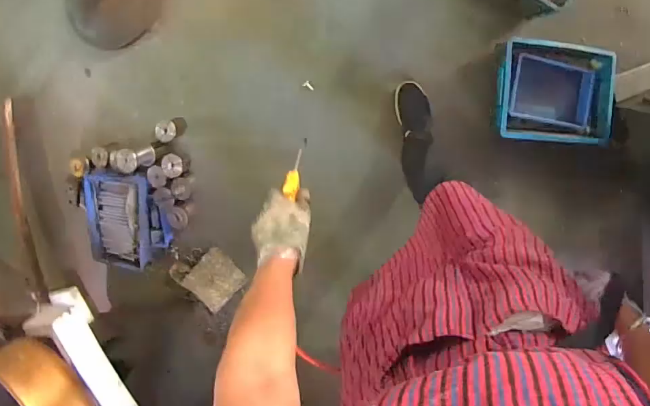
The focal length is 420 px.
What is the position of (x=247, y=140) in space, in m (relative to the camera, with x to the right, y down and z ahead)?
(-0.226, -0.176, 1.211)

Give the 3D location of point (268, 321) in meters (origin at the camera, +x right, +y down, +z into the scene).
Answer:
(-0.059, 0.124, 0.428)

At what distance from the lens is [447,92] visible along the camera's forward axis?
1108mm

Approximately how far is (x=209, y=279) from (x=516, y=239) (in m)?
1.04

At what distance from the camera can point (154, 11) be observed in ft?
3.66

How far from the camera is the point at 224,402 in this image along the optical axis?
0.34 metres

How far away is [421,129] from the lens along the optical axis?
1115 millimetres

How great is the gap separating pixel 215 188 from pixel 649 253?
50.47 inches

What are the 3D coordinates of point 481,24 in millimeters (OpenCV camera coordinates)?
(447, -504, 1075)

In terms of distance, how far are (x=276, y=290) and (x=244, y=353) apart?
0.345ft

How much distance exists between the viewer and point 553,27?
1.06 metres

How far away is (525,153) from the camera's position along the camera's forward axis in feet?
3.54

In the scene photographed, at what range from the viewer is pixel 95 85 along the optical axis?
1241mm

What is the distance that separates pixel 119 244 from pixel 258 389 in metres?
1.08

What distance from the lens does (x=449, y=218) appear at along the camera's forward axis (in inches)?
27.24

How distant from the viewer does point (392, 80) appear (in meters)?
1.12

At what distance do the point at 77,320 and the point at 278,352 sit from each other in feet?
1.52
